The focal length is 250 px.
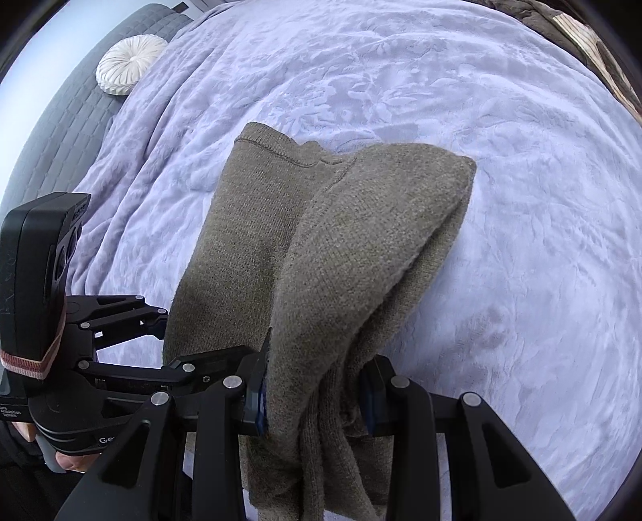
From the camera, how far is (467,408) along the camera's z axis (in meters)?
0.056

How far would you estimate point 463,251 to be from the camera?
0.589 feet

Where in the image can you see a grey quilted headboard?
(60, 120)

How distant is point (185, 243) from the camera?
0.317 metres

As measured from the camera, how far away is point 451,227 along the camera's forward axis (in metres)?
0.070

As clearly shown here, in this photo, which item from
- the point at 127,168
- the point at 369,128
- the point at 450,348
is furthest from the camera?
the point at 127,168

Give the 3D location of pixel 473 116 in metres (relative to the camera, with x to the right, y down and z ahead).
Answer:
(0.176, -0.174, 0.190)

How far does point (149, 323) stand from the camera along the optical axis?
0.153 m

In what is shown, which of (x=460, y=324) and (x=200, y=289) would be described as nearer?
(x=200, y=289)

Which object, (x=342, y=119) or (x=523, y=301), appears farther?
(x=342, y=119)

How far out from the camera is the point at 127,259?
1.279 ft

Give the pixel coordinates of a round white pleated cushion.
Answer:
(128,64)

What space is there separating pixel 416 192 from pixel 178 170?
448 mm

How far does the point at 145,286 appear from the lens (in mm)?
349

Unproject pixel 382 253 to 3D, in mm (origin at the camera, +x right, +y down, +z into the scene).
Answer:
(17, -5, 61)

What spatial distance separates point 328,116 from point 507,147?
213mm

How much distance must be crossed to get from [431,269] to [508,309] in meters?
0.150

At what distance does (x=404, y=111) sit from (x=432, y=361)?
0.259 m

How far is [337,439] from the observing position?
7.6 cm
